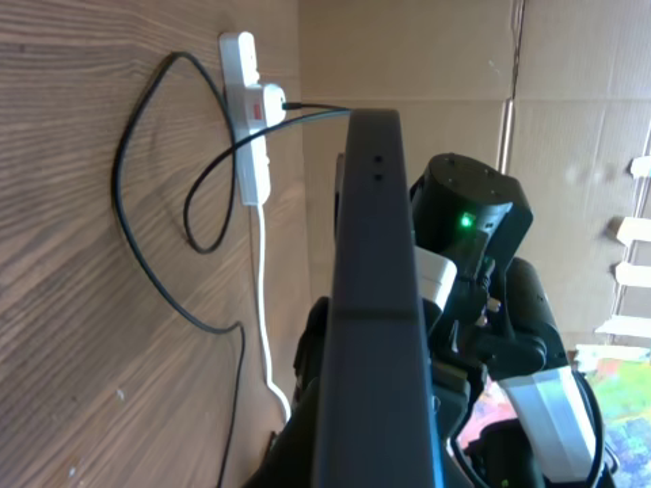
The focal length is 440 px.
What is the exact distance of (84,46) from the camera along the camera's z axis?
0.280 metres

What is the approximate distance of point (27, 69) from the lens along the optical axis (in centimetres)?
23.7

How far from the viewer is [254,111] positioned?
20.19 inches

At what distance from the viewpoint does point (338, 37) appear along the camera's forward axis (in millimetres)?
899

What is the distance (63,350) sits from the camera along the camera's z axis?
0.266m

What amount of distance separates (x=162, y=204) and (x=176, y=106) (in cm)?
9.2

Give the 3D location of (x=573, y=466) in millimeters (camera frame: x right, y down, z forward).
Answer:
(229, 207, 394)

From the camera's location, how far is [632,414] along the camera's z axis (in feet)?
3.666

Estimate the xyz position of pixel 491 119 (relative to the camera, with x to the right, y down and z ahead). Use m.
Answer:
(0.350, -0.261, 0.909)

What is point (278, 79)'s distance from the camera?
75.2cm

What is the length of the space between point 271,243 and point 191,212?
1.003 feet

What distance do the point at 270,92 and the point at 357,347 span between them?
0.489 metres

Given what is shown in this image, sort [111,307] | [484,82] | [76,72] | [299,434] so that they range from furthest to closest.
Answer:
[484,82] → [111,307] → [76,72] → [299,434]

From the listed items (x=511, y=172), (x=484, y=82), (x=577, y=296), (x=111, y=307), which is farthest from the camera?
(x=577, y=296)

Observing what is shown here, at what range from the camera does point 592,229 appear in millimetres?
959

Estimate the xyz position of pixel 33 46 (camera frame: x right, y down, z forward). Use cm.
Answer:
(-15.6, -10.5, 24.1)

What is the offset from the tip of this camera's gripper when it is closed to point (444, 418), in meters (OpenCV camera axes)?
(0.053, 0.049, 0.112)

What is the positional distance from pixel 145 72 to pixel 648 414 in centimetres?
138.1

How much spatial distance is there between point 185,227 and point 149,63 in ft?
0.471

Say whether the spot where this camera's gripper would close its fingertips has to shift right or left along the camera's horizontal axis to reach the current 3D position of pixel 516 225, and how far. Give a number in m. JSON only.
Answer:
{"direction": "right", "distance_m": 0.114}

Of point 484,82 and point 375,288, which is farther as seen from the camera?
point 484,82

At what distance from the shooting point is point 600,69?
0.845 meters

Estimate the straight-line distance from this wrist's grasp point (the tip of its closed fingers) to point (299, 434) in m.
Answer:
0.027

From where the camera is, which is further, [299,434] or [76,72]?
[76,72]

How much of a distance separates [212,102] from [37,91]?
0.247 metres

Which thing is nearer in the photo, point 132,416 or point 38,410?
point 38,410

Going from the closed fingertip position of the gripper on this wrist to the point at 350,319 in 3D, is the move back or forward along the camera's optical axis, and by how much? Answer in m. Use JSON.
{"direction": "back", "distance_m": 0.026}
